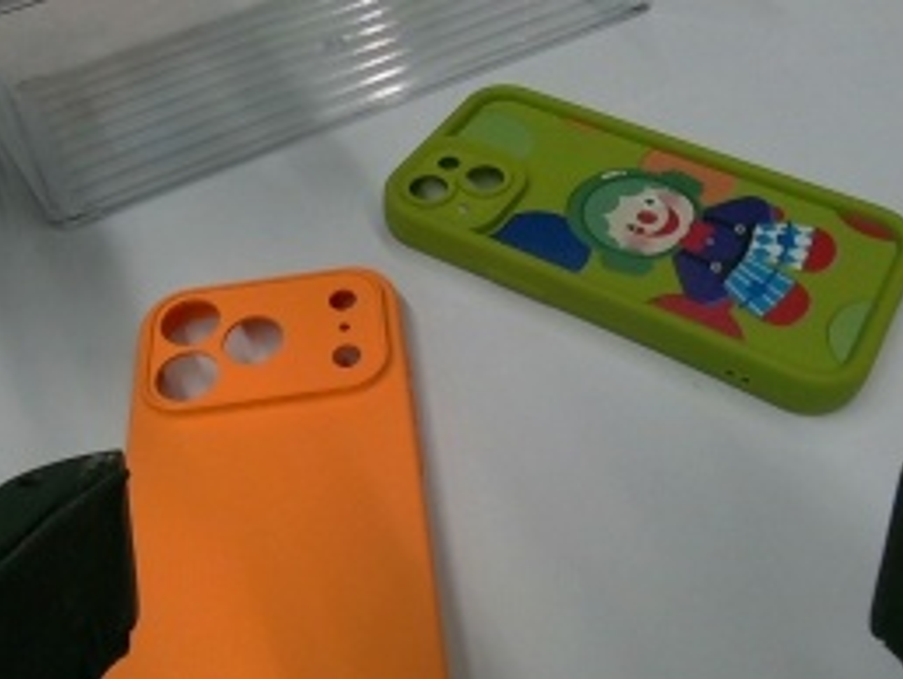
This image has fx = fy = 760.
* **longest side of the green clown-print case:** 0.15 m
